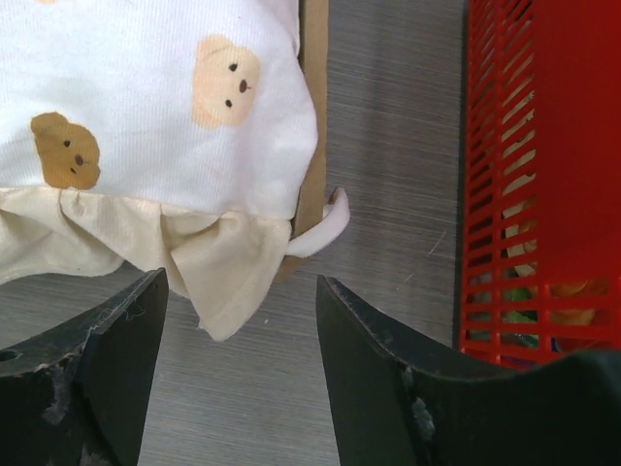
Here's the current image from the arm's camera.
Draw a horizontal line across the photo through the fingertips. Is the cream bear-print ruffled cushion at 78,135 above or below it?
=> above
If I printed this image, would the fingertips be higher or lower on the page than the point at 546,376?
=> higher
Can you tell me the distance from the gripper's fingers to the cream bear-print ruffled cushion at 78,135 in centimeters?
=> 9.5
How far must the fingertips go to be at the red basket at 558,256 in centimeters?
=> 19.7
